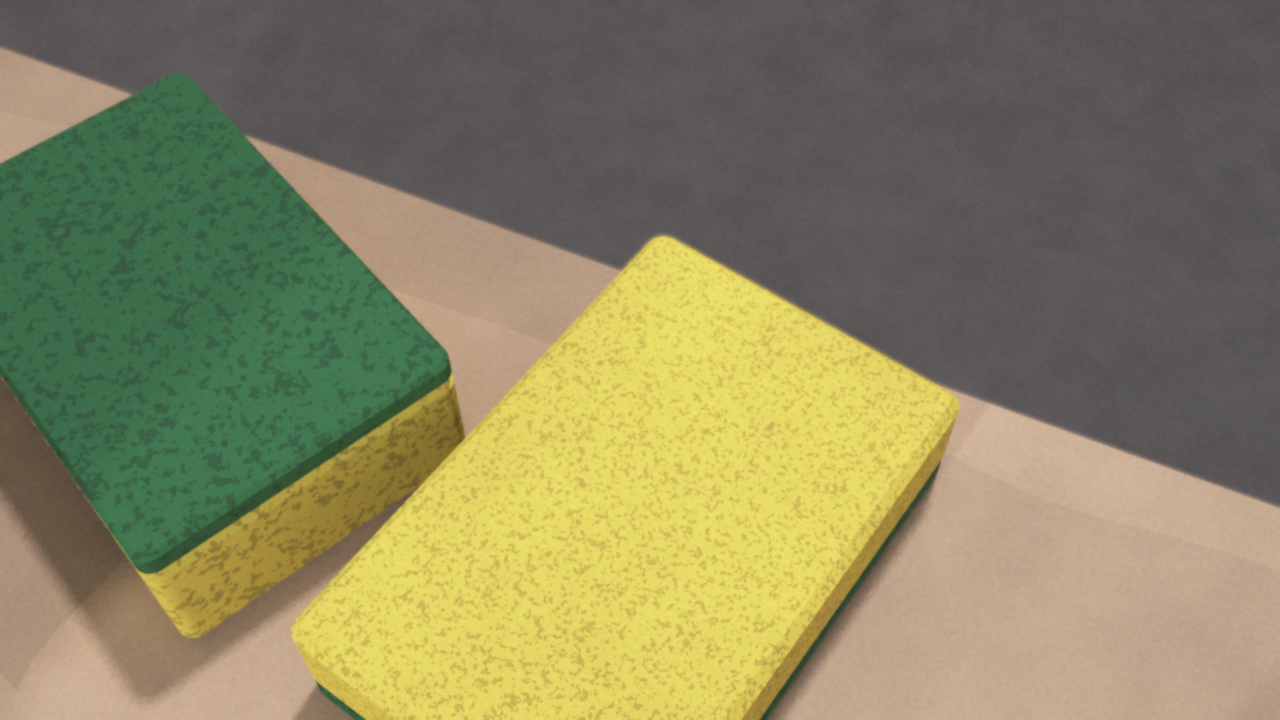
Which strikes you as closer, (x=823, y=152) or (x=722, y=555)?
(x=722, y=555)

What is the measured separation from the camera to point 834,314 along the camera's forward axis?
4.314 ft

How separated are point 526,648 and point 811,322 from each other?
0.083 metres

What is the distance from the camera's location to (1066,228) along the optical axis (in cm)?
137.5

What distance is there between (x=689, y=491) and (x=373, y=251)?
0.105 metres

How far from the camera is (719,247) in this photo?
1.363m

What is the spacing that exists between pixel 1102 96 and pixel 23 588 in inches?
55.28

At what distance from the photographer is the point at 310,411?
0.795 ft

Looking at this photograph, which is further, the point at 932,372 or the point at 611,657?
the point at 932,372

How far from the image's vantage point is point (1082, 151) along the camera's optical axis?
1.434 meters

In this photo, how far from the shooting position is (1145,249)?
1359mm

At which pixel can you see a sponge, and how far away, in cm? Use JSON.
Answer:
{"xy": [639, 517], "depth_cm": 23.8}

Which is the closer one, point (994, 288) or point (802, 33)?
point (994, 288)

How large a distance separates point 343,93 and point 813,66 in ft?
1.682

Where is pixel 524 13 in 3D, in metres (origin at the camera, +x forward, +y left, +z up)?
(1.558, 0.131, 0.393)

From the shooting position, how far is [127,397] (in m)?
0.244

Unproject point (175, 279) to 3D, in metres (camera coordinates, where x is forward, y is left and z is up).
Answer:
(0.259, 0.088, 0.015)

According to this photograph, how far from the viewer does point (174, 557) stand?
0.756 ft
